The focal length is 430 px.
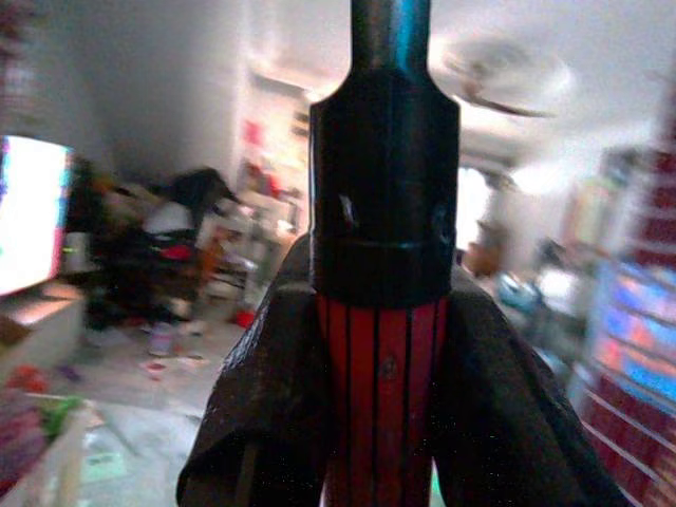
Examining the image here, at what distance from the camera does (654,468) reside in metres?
0.558

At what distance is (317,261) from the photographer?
6.7 cm

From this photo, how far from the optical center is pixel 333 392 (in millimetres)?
67

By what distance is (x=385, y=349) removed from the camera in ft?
0.209

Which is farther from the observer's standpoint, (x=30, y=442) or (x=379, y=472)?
(x=30, y=442)

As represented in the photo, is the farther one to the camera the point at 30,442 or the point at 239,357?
the point at 30,442

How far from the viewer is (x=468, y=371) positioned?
0.061 m

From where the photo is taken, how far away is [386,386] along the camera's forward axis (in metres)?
0.065

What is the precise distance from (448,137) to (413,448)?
1.88 inches

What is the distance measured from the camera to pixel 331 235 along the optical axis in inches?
2.47

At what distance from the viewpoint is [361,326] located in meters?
0.064

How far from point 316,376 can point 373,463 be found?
0.80 inches

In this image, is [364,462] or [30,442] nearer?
[364,462]

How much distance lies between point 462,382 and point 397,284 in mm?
17

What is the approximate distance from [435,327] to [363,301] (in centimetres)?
1.2

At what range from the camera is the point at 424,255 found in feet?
0.194

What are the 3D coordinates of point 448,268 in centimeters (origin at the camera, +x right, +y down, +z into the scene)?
(1.6, 0.2, 6.4)

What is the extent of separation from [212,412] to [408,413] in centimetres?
2.9

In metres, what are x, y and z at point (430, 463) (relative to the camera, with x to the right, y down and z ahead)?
(0.015, 0.035, 0.072)

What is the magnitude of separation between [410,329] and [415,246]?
12mm

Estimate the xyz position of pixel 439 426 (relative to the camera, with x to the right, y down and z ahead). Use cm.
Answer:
(1.5, 2.7, 6.6)
